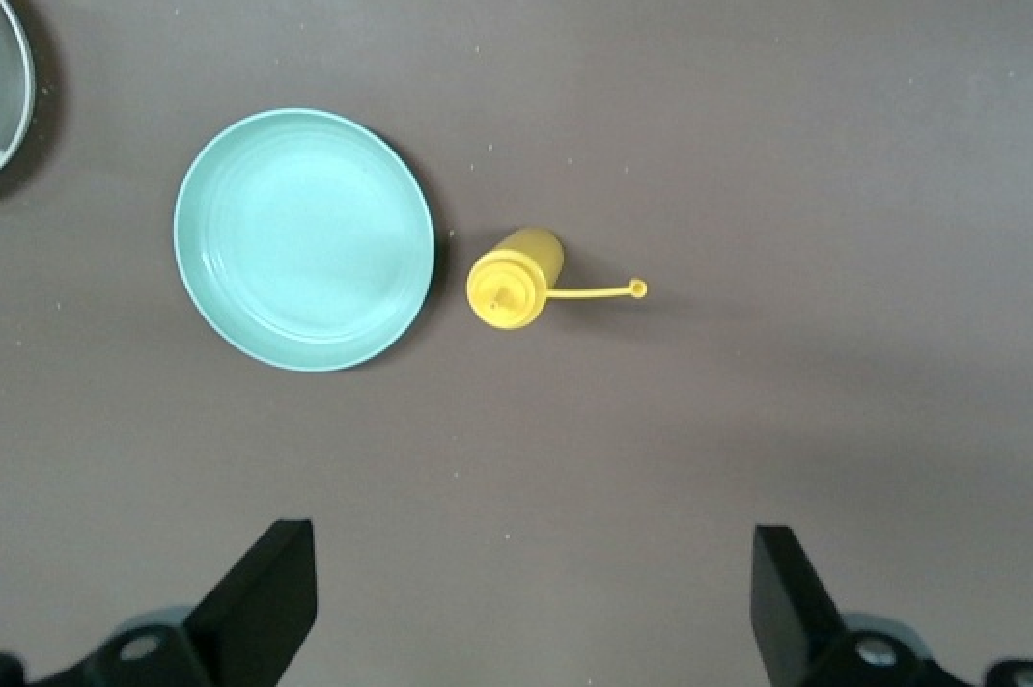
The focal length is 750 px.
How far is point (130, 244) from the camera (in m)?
0.59
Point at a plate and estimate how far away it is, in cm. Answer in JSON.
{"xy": [304, 232], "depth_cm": 57.3}
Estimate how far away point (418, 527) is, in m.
0.62
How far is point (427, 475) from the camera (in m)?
0.61
